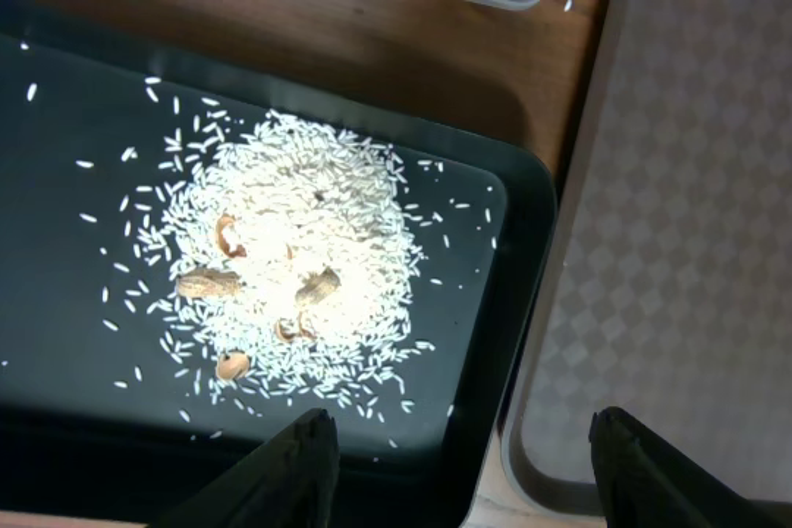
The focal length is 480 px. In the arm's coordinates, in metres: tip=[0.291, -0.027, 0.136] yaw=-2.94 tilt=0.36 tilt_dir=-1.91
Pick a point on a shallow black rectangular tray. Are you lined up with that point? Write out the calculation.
Shallow black rectangular tray: at (94, 453)
Going straight down, the gripper lands at: (404, 291)
Offset right in the image ~ -0.141 m
Offset up in the image ~ -0.072 m
Image right, in the arm's axes = (cos(yaw), sin(yaw)) = (cos(-2.94), sin(-2.94)) = (-0.980, -0.200)
Image up, in the arm's axes = (-sin(yaw), cos(yaw)) = (0.200, -0.980)
Move = offset right * image right + offset up * image up = -0.141 * (-0.980, -0.200) + (-0.072) * (0.200, -0.980) = (0.124, 0.099) m
Goal = tip + move = (0.291, -0.027) + (0.124, 0.099) = (0.415, 0.072) m
Length of the move = sqrt(0.124**2 + 0.099**2) = 0.159 m
Lined up (within 0.02 m)? 0.159 >= 0.02, so no
